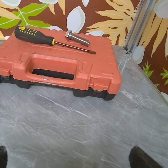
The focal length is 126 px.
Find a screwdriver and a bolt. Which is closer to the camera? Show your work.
Screwdriver: pixel (42, 38), depth ≈ 28.5 cm
Bolt: pixel (77, 37), depth ≈ 31.4 cm
Compare the depths: 28.5 < 31.4
Closer: screwdriver
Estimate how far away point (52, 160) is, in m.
0.178
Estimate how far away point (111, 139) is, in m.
0.208
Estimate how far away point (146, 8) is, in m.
0.413
